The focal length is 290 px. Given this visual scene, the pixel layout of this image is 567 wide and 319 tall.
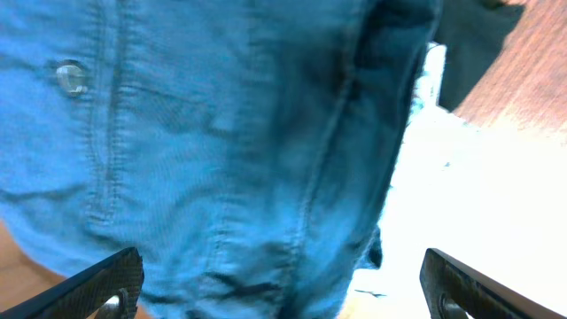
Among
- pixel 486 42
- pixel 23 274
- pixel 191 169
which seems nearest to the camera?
pixel 486 42

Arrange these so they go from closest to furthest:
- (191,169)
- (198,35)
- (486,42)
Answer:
(486,42) < (198,35) < (191,169)

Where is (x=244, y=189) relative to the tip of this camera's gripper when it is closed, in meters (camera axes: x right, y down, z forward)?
(-0.027, -0.013, 0.108)

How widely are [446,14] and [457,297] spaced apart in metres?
0.146

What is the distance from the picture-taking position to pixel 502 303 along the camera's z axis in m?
0.061

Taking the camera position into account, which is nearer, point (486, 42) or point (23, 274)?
point (486, 42)

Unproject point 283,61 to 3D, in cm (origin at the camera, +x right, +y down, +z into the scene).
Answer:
(-0.1, -6.3, 18.2)

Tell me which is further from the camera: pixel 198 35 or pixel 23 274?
pixel 23 274

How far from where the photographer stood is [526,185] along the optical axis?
7.26 inches

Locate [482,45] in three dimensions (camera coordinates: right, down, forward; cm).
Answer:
(11.4, -6.6, 16.3)

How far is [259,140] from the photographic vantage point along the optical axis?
7.72 inches

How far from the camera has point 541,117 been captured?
0.171 metres

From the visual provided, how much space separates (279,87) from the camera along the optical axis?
186 mm

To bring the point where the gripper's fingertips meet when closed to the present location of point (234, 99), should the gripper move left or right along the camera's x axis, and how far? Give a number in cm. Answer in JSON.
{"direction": "left", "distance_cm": 3.3}

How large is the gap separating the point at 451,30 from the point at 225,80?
138 millimetres

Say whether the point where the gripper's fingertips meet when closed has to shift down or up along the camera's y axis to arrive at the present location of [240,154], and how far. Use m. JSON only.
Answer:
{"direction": "up", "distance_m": 0.038}

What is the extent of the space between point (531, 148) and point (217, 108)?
0.667 feet

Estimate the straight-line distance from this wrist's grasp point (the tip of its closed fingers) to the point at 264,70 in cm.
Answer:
12.9

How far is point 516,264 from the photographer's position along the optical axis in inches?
7.91

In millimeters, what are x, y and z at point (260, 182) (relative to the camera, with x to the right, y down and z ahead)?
(-17, 16, 200)

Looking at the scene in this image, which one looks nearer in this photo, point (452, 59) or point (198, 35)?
point (452, 59)

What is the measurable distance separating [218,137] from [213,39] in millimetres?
65

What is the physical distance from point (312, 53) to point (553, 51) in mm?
135

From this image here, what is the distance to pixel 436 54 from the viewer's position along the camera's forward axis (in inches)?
6.13

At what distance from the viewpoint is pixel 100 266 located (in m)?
0.077

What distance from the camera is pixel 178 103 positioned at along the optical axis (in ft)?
0.663
